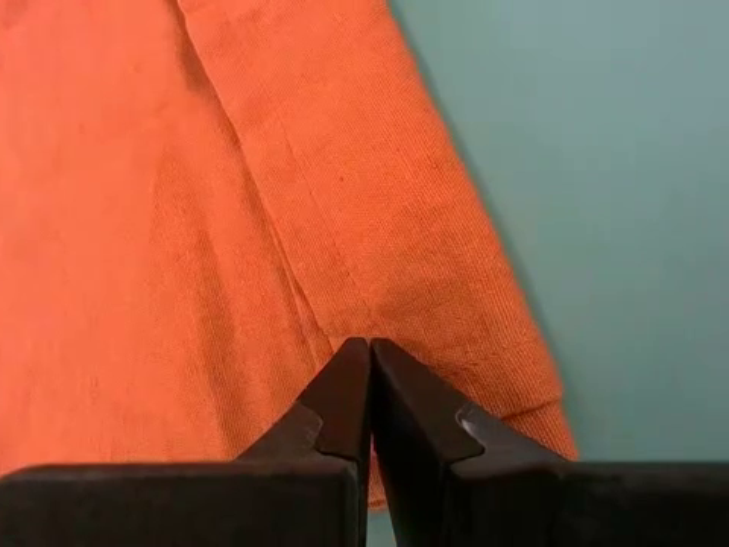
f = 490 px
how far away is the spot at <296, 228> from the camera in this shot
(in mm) 118mm
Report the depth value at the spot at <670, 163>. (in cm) 10.0cm
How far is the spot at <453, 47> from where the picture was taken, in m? 0.120m
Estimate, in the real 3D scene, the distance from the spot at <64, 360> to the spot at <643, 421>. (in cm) 14.2cm
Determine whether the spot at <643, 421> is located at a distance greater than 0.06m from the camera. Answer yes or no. yes
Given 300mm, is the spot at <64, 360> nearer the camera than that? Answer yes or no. yes
